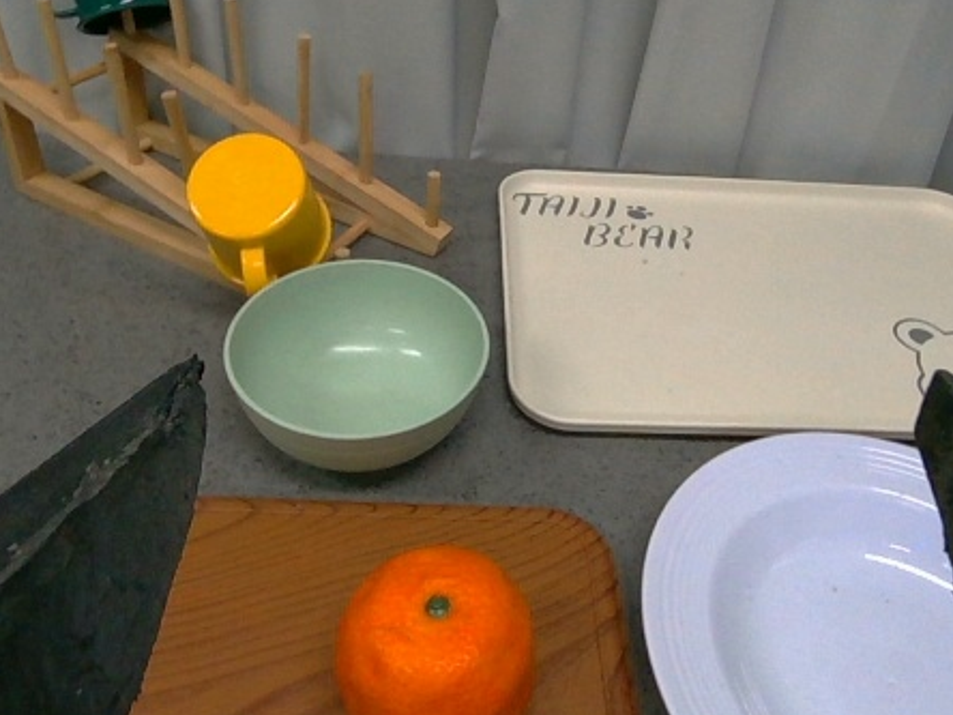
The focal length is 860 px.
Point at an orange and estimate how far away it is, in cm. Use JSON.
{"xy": [436, 630], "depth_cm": 29.6}
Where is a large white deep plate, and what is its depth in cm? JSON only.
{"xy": [679, 303], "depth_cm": 58.7}
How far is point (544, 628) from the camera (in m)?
0.373
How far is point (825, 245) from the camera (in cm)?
66.4
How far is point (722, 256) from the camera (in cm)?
64.1
